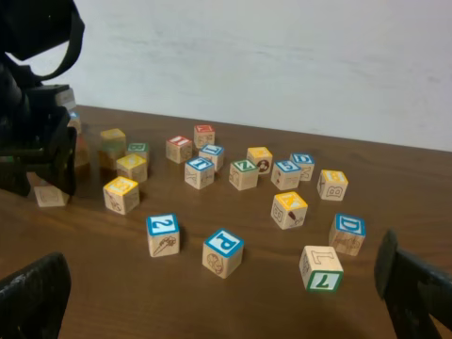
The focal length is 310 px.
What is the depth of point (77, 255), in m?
0.31
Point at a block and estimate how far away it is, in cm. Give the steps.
Location: (224, 245)
Edges: (210, 270), (234, 235)
Apparent span = √((234 − 210)² + (270 − 235)²) = 42 px
Real span ≈ 4.2 cm
Depth = focal length × real span ÷ apparent span = 310 × 4.2 ÷ 42 = 31.0 cm
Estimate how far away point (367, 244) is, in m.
0.35
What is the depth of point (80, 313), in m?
0.26
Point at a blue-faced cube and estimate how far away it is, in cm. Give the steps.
Location: (286, 169)
Edges: (271, 175), (299, 175)
Apparent span = 299 − 271 = 28 px
Real span ≈ 3.9 cm
Depth = focal length × real span ÷ apparent span = 310 × 3.9 ÷ 28 = 43.2 cm
